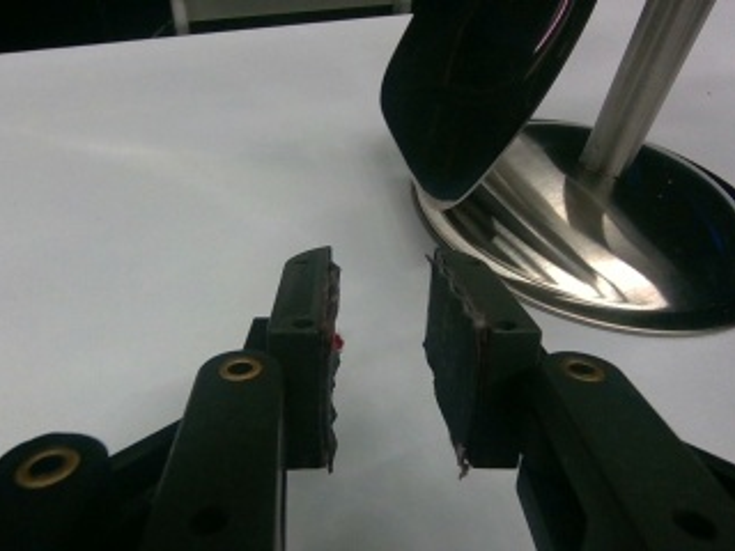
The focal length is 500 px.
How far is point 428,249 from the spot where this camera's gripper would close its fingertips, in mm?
83

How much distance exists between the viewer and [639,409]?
0.065m

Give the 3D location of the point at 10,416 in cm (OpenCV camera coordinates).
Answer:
(-9.6, 3.8, 12.6)

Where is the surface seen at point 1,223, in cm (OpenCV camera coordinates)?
(-14.1, -2.0, 18.2)

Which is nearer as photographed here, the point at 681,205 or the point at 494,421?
the point at 494,421

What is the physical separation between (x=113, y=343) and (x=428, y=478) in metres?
0.100

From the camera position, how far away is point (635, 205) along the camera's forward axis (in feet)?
0.673

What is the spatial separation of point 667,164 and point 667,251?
0.192ft

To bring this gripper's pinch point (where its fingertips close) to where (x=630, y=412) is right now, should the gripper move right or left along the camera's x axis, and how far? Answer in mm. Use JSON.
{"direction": "right", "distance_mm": 30}

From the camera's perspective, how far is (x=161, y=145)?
0.759 feet

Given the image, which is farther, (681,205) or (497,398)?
(681,205)

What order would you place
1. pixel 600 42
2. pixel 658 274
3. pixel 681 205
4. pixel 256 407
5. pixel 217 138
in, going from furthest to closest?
1. pixel 600 42
2. pixel 217 138
3. pixel 681 205
4. pixel 658 274
5. pixel 256 407

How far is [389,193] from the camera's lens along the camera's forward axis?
0.706 feet

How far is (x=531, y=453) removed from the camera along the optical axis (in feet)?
0.240

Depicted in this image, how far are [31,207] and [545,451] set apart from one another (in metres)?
0.207

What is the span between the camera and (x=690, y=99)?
31.2cm

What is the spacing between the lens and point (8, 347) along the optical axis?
142 millimetres

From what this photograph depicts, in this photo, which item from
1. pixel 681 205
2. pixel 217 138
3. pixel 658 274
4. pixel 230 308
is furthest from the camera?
pixel 217 138

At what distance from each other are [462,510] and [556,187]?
140 millimetres

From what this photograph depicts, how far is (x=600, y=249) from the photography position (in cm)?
18.7

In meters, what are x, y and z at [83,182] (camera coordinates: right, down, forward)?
(-0.122, -0.040, 0.205)

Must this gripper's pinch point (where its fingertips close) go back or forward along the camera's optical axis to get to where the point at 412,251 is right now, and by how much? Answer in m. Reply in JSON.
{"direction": "forward", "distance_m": 0.078}

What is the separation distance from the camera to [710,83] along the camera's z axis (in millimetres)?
335

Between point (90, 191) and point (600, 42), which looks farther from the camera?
point (600, 42)

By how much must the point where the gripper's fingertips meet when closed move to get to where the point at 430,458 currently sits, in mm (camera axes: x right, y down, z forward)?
(14, 45, 18)

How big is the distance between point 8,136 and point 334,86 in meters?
0.172

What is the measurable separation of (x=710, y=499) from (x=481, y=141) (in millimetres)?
120
